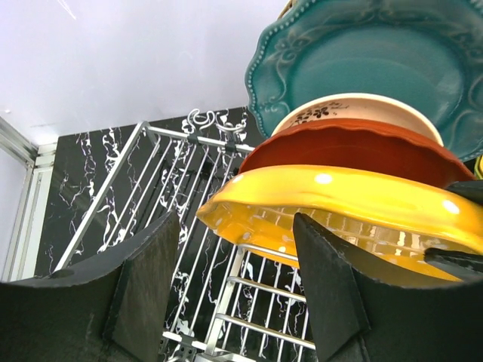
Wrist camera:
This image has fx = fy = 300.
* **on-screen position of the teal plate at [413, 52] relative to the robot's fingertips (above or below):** above
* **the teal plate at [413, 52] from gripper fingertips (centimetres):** 17.4
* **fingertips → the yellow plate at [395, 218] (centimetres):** 7.1
